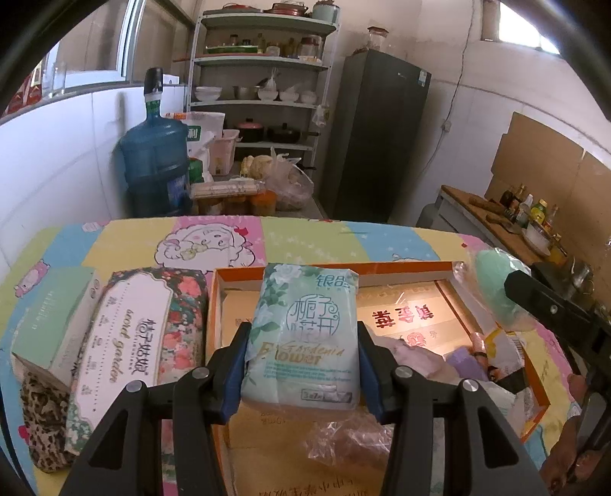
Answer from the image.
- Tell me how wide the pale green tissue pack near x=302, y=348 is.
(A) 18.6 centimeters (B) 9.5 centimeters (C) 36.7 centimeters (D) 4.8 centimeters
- (D) 4.8 centimeters
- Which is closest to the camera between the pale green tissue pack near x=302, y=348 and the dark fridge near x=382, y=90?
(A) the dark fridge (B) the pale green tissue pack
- (B) the pale green tissue pack
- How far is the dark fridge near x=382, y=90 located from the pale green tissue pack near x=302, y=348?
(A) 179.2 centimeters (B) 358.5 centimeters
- (A) 179.2 centimeters
